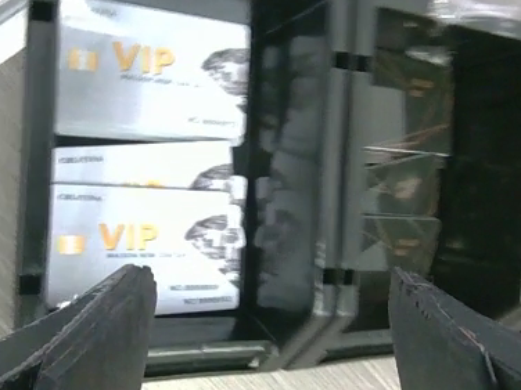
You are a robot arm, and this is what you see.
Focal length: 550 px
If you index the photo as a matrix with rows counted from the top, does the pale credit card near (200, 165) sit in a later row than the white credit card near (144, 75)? yes
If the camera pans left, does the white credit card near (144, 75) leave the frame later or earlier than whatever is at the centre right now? later
